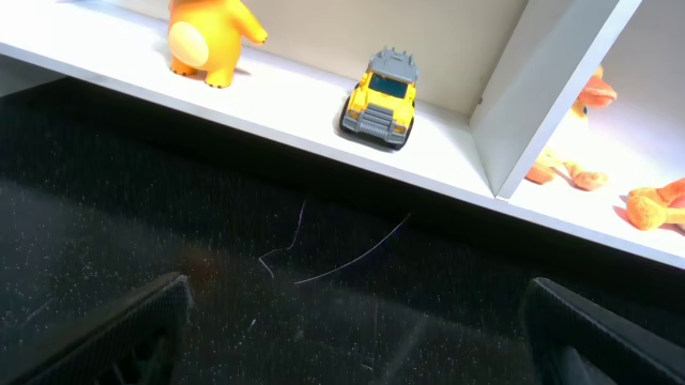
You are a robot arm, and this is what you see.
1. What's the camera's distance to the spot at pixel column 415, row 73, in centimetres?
29.9
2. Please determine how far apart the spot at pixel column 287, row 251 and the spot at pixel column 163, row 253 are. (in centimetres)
10.2
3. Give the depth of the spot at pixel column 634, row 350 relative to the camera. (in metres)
0.060
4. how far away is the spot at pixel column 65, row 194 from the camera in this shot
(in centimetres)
30.6
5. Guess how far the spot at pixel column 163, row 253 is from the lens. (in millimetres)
280
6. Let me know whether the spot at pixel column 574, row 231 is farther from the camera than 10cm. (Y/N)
Y
